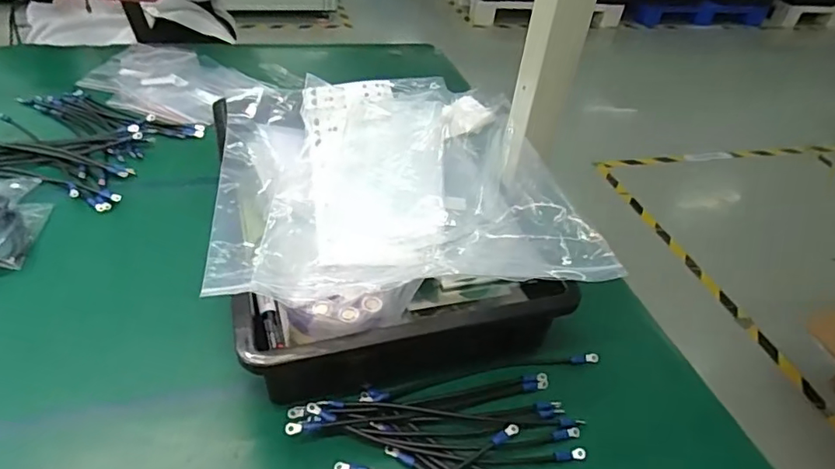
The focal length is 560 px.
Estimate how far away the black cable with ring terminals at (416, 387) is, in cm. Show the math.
Edges: (359, 398), (598, 355)
Actual size ≈ 21.6 cm
Size in the image = √((598 - 359)² + (398 - 355)²) = 243 px
Depth = focal length × actual size / size in the image = 560 × 21.6 / 243 = 49.8 cm
